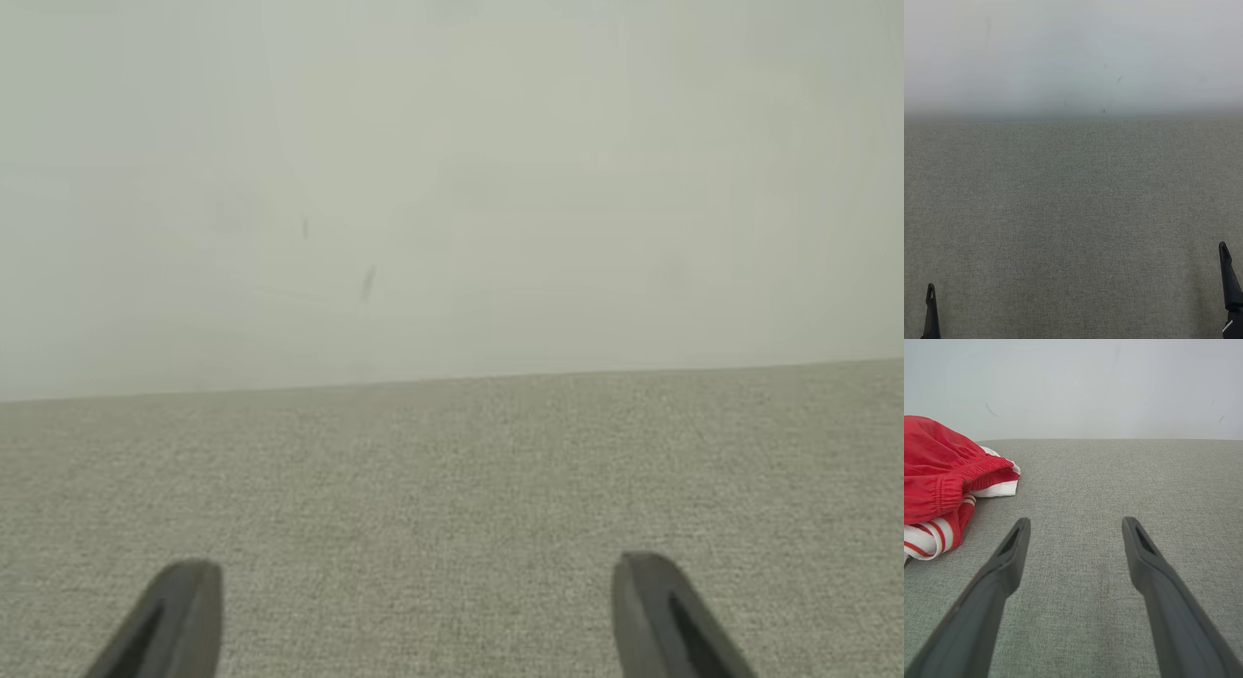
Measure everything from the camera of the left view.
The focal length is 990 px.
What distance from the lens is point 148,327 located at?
0.606 meters

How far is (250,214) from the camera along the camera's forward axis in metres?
0.575

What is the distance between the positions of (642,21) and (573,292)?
0.479 feet

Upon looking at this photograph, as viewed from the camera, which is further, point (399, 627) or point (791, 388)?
point (791, 388)

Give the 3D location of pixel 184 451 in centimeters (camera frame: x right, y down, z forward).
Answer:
(-10.4, 4.4, 37.9)

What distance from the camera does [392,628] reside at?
0.262 m

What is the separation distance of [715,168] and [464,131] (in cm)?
13.6

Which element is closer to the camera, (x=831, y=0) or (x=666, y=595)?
(x=666, y=595)

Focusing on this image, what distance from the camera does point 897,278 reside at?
21.92 inches

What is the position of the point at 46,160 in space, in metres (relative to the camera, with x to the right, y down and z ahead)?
(-0.229, -0.100, 0.573)

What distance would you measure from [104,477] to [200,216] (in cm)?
24.8

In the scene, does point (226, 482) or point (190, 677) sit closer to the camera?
point (190, 677)

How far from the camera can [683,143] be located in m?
0.541

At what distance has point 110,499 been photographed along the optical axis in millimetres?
341

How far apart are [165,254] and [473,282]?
0.183 meters

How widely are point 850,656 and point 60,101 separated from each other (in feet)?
1.627

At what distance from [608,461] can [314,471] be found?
0.345 ft

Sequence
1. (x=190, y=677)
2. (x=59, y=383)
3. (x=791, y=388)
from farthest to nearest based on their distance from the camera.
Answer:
(x=59, y=383) > (x=791, y=388) > (x=190, y=677)

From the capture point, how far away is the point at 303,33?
536mm

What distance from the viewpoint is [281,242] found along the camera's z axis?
0.580 meters

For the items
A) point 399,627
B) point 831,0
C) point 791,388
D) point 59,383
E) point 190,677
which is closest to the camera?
point 190,677

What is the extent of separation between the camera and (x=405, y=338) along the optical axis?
596 millimetres

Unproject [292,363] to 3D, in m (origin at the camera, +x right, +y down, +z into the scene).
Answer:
(-0.098, 0.017, 0.608)
